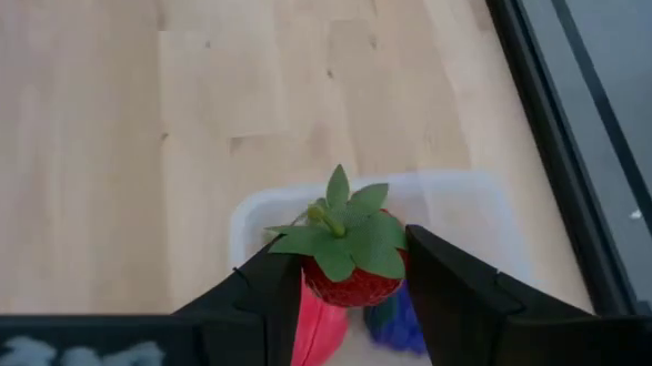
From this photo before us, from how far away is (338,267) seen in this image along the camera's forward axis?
94 millimetres

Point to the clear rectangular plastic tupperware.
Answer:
[461, 205]

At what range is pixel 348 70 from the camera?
0.985 feet

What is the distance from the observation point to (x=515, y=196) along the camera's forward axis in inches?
11.49

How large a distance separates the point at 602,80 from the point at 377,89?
1.59 m

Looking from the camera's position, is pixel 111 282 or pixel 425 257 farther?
pixel 111 282

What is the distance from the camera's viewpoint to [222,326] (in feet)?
0.14

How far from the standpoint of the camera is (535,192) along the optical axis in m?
0.30

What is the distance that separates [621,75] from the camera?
1.46 m

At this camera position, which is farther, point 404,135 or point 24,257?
point 404,135

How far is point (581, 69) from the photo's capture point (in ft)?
4.82

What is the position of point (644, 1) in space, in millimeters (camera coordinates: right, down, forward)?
(1426, -814, 1624)

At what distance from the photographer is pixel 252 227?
0.676ft

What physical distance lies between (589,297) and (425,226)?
13.7 cm

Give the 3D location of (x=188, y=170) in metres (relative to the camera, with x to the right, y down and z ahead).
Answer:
(-0.098, -0.009, 0.254)

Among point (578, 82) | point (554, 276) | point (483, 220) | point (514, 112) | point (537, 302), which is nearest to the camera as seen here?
point (537, 302)

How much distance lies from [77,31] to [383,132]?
0.25 metres

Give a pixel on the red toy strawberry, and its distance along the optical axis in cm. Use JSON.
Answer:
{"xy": [348, 268], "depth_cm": 9.4}

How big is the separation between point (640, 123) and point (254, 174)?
1734 millimetres
